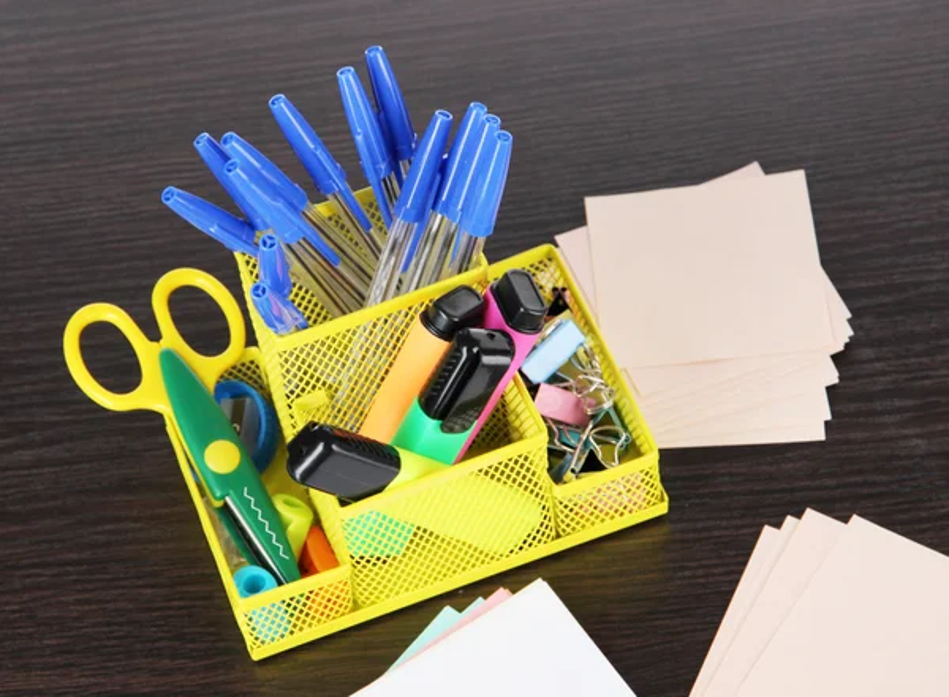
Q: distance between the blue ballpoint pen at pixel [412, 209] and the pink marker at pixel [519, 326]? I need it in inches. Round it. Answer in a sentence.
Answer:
The direct distance between the blue ballpoint pen at pixel [412, 209] and the pink marker at pixel [519, 326] works out to 3 inches.
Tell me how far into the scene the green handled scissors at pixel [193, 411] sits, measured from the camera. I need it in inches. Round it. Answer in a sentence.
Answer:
Along the camera's viewing axis, the green handled scissors at pixel [193, 411] is 37 inches out.
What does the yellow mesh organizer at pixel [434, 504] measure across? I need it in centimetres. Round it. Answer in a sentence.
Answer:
The yellow mesh organizer at pixel [434, 504] has a width of 19 centimetres.
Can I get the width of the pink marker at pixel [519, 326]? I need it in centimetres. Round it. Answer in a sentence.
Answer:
In reality, the pink marker at pixel [519, 326] is 2 centimetres wide.
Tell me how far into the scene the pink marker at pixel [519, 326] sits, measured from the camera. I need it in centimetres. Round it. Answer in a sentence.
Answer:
The pink marker at pixel [519, 326] lies at roughly 88 centimetres from the camera.
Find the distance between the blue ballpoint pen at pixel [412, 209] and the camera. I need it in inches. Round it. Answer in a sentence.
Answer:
The distance from the camera to the blue ballpoint pen at pixel [412, 209] is 36 inches.
